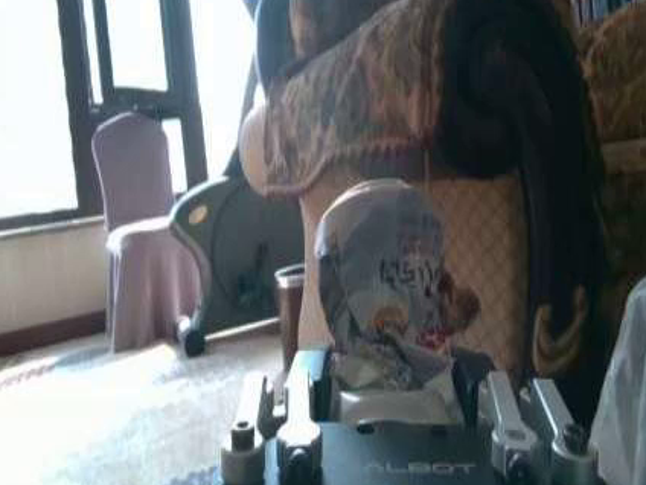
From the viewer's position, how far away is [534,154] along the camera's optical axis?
67.1 cm

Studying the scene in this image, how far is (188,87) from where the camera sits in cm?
304.7

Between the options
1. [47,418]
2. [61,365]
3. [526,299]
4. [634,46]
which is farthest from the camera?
[61,365]

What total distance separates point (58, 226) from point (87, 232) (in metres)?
0.135

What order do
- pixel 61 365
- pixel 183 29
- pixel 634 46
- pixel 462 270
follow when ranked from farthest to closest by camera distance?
pixel 183 29
pixel 61 365
pixel 634 46
pixel 462 270

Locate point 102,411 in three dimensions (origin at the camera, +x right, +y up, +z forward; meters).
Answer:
(-0.674, -0.387, 1.617)

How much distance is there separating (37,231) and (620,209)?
2721 millimetres

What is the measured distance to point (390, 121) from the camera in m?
0.644

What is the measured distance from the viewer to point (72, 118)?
2.826 metres

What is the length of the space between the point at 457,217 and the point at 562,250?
0.155 m

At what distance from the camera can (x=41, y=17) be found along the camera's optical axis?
2.766 m

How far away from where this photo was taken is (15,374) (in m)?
2.214

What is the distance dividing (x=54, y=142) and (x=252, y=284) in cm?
138.0

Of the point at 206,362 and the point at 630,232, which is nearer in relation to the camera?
the point at 630,232

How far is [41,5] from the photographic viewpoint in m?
2.764

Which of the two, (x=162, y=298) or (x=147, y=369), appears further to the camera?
(x=162, y=298)

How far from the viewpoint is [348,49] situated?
80.0cm

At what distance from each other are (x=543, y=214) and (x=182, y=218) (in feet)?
5.676

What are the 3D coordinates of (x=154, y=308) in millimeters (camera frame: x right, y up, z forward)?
(-763, -224, 2364)

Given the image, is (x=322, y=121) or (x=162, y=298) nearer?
(x=322, y=121)

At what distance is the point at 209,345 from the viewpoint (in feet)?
7.044

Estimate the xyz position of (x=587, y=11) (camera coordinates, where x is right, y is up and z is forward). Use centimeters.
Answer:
(144.3, 94.4, 253.4)

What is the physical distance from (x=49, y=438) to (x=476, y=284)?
1312 mm
